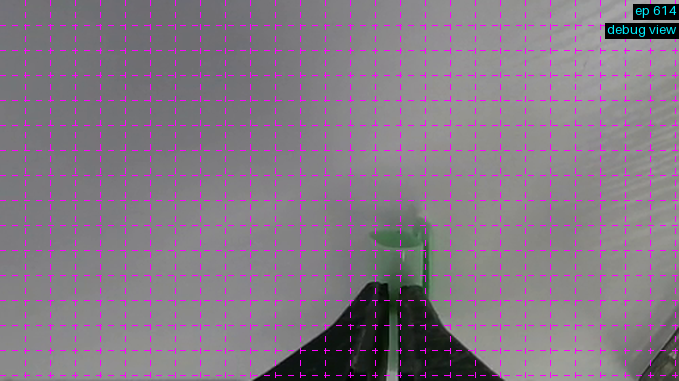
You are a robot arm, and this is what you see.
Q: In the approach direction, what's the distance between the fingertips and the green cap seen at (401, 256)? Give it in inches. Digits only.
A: 0.2
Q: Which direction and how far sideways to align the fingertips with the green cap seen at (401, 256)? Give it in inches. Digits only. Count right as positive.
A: 0.1
